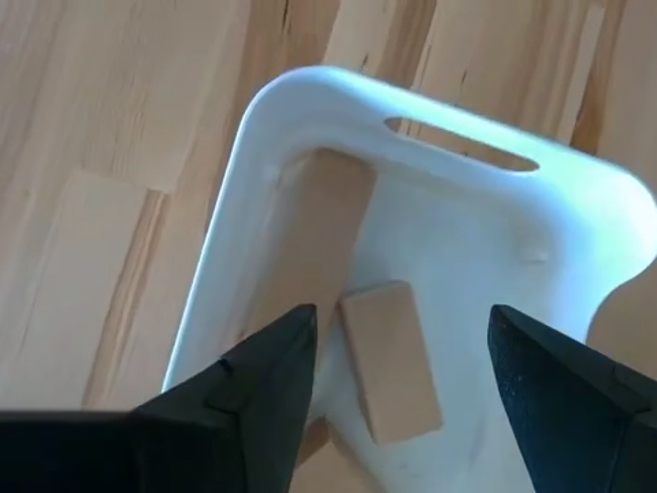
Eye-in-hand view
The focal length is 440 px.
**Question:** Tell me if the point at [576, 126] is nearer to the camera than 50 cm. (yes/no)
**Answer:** Yes

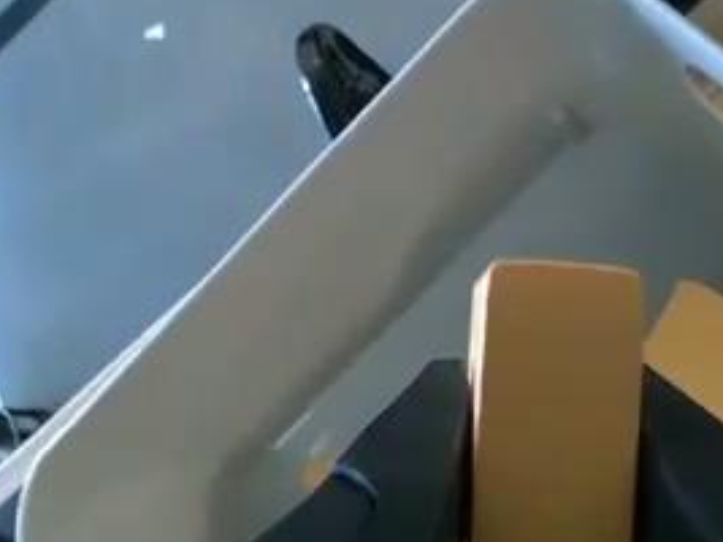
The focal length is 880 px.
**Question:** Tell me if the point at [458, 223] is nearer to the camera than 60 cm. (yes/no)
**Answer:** Yes

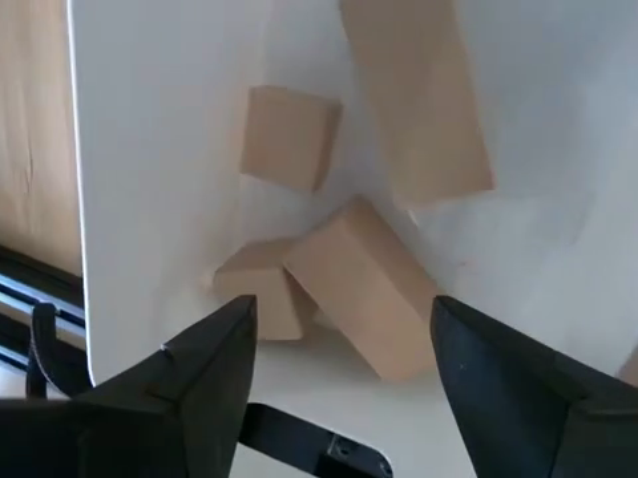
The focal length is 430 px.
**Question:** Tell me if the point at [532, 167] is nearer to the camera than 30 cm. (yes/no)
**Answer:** Yes

